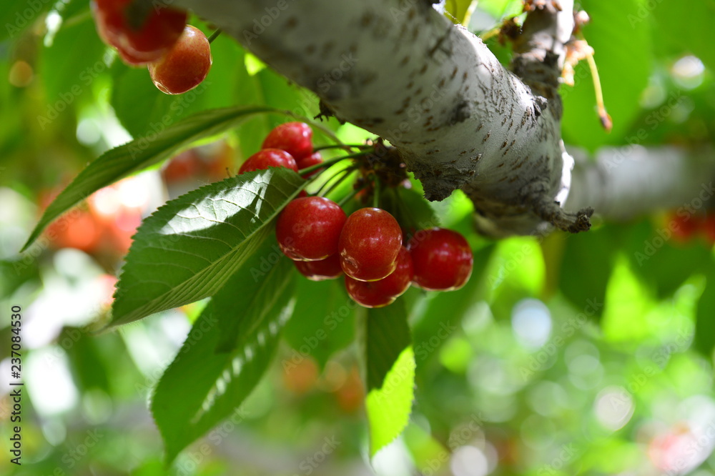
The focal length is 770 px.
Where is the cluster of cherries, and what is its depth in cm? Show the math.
Pixel: (357, 236)
Edge pixels: (245, 163), (451, 289)
Span in the image = √((451 − 245)² + (289 − 163)²) = 241 px
Real span ≈ 7.7 cm
Distance = focal length × real span ÷ span in the image = 770 × 7.7 ÷ 241 = 24.6 cm
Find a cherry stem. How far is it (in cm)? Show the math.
Pixel: (334, 161)
Edge pixels: (298, 172), (374, 149)
Span in the image = √((374 − 298)² + (172 − 149)²) = 79 px
Real span ≈ 2.6 cm
Distance = focal length × real span ÷ span in the image = 770 × 2.6 ÷ 79 = 25.3 cm
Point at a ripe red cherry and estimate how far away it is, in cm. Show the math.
Pixel: (370, 244)
Edge pixels: (362, 280), (377, 208)
Span in the image = √((377 − 362)² + (280 − 208)²) = 74 px
Real span ≈ 2.2 cm
Distance = focal length × real span ÷ span in the image = 770 × 2.2 ÷ 74 = 22.9 cm
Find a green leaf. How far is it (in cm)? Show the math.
Pixel: (141, 158)
Edge pixels: (21, 250), (272, 108)
Span in the image = √((272 − 21)² + (250 − 108)²) = 288 px
Real span ≈ 9.5 cm
Distance = focal length × real span ÷ span in the image = 770 × 9.5 ÷ 288 = 25.4 cm
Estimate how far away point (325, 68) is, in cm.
17.4
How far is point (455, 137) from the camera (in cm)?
20.6
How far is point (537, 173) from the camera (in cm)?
24.9
